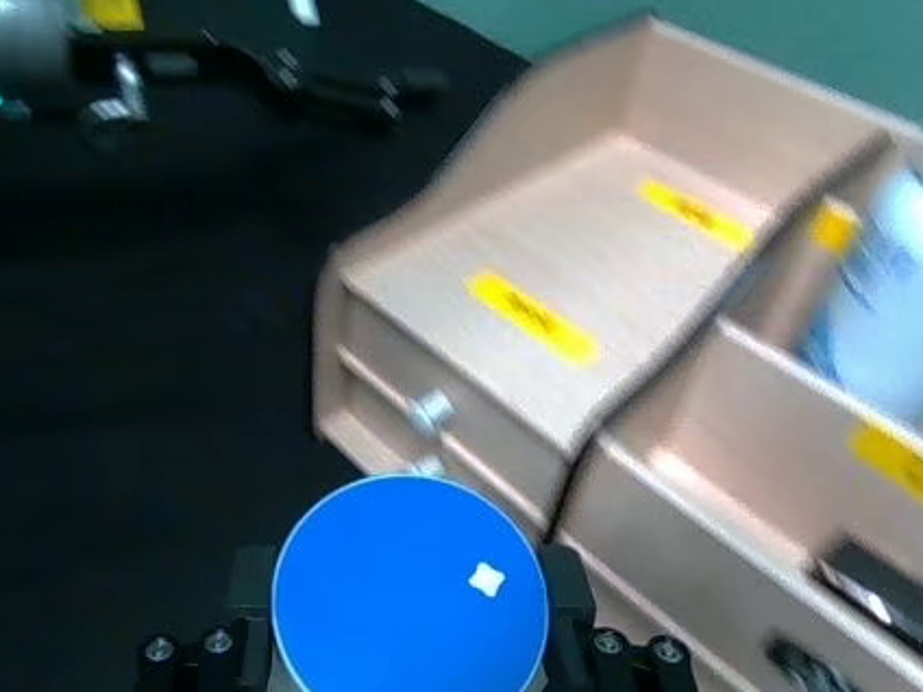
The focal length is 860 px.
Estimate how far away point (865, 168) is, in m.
0.297
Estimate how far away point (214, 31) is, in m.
0.336
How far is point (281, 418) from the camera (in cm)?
36.4
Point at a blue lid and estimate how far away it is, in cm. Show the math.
Location: (408, 608)
Endpoints: (271, 620), (549, 620)
Apparent size = 549 - 271 = 278 px
Real size: about 4.7 cm
Distance = focal length * real size / apparent size = 860 * 4.7 / 278 = 14.5 cm
